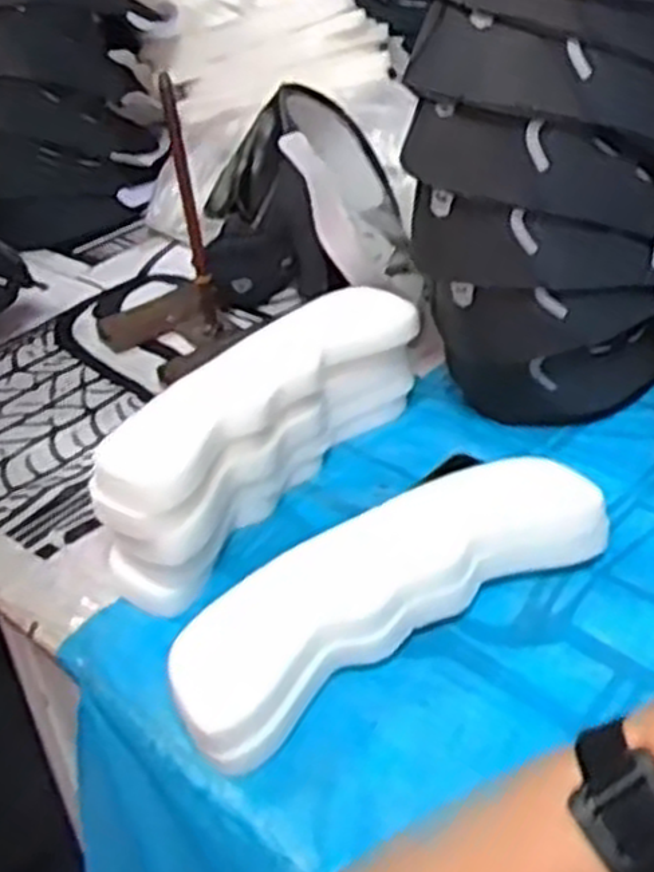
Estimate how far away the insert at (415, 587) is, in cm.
56.7
